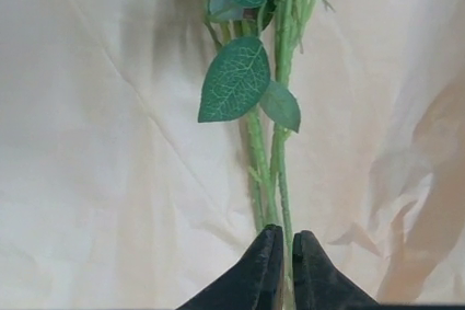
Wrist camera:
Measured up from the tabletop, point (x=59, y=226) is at 20 mm.
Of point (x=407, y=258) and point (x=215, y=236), point (x=215, y=236) is lower.
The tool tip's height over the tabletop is 125 mm.
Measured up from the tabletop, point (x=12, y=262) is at 25 mm.
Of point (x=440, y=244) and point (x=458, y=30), point (x=458, y=30) is lower.
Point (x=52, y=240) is 21 mm above the tabletop.
